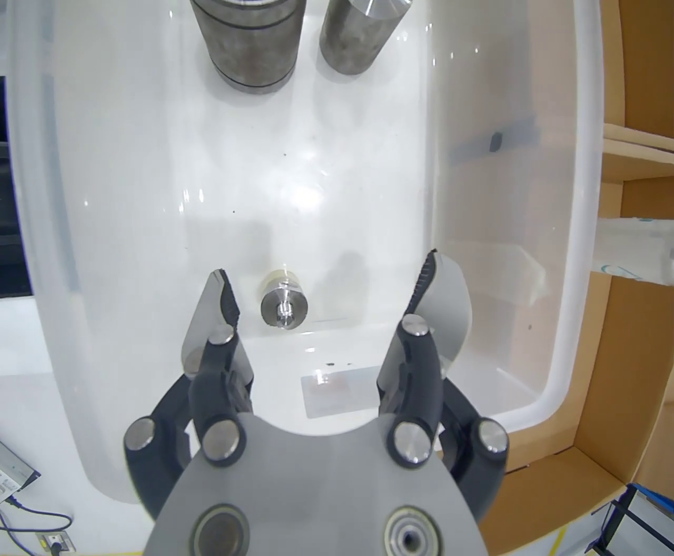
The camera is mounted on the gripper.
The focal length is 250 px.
Can you tell if pixel (323, 186) is closer to the camera than the cylinder at pixel (360, 32)? Write 1 for yes and 0 for no. 0
What is the depth value of the bearing at pixel (247, 42), in cm? 10.1 cm
Give an estimate of the distance between the cylinder at pixel (360, 32) and the bearing at pixel (247, 42). Report lengths in cm. 5.6 cm
